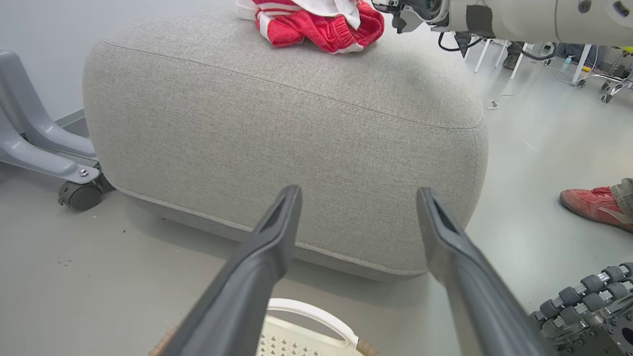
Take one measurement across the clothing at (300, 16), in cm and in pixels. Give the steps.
True span ≈ 19.1 cm
Edges: (243, 16), (382, 16)
Span in pixels = 382 - 243 = 139 px
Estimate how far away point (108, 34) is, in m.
0.360
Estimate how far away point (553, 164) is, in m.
1.055
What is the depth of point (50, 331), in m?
0.362
